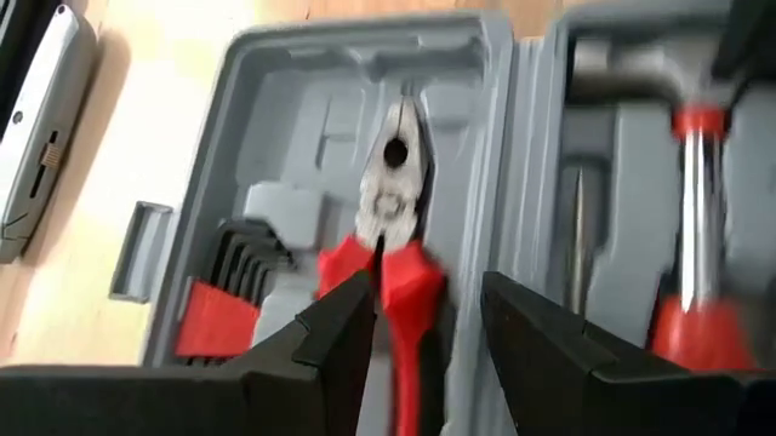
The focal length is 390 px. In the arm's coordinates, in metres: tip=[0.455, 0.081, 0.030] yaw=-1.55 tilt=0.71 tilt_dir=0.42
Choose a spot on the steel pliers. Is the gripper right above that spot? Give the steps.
Steel pliers: at (394, 230)
Going straight down, the gripper lands at: (438, 295)
Gap right in the picture ≈ -0.015 m
Gap up in the picture ≈ 0.022 m
Picture right, in the arm's axes = (cos(yaw), sin(yaw)) = (cos(-1.55), sin(-1.55)) = (0.021, -1.000)
Picture up, in the arm's axes = (-sin(yaw), cos(yaw)) = (1.000, 0.021)
Move = gap right * picture right + gap up * picture up = -0.015 * (0.021, -1.000) + 0.022 * (1.000, 0.021) = (0.022, 0.015) m
Goal = tip + move = (0.455, 0.081) + (0.022, 0.015) = (0.477, 0.096) m
Length of the move = sqrt(0.022^2 + 0.015^2) = 0.027 m
Lined up (within 0.02 m)? 0.027 >= 0.02, so no
